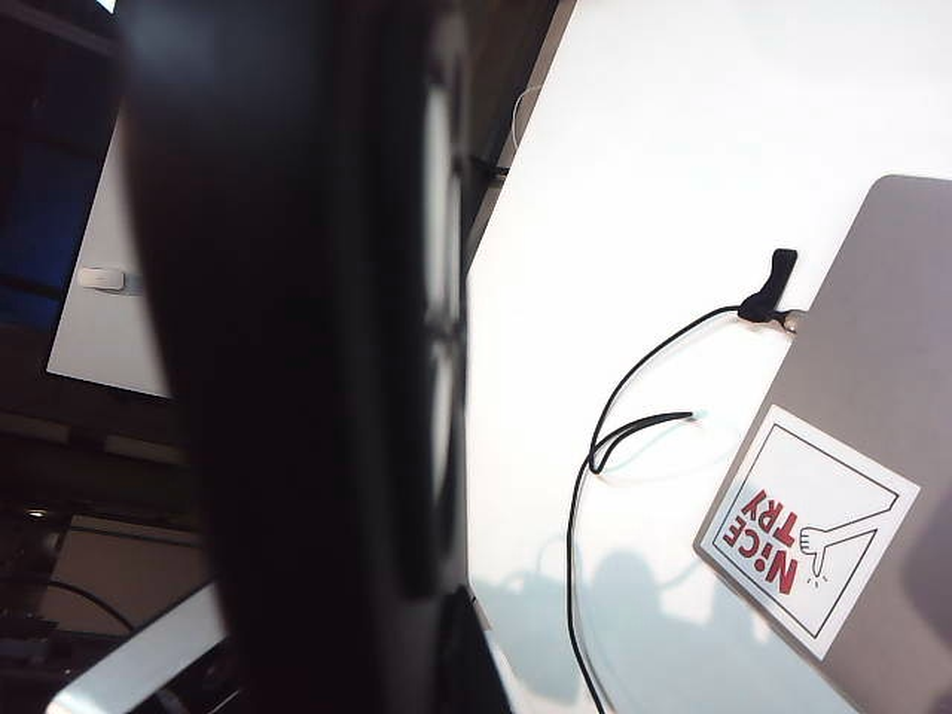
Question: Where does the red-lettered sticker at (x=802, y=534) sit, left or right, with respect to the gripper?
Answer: Right

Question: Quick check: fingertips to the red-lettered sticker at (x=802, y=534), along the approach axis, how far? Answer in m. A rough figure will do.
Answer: Approximately 0.18 m

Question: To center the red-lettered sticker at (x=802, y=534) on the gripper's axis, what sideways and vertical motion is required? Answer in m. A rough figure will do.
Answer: Right 0.16 m, then down 0.17 m

